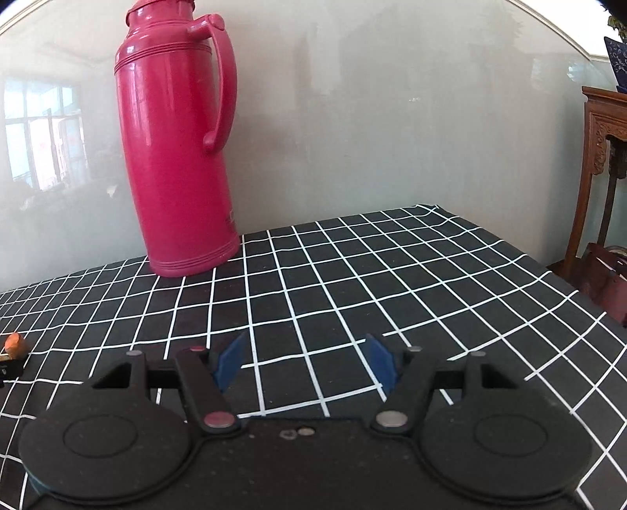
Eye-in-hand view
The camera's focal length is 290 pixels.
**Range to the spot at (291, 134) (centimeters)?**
Around 41.5 cm.

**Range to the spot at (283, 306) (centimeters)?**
Around 27.0 cm.

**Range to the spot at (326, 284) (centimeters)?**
Around 29.8 cm.

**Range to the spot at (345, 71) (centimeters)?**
Around 38.7 cm.

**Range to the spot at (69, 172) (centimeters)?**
Around 33.9 cm.

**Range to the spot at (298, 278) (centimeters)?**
Around 31.3 cm.

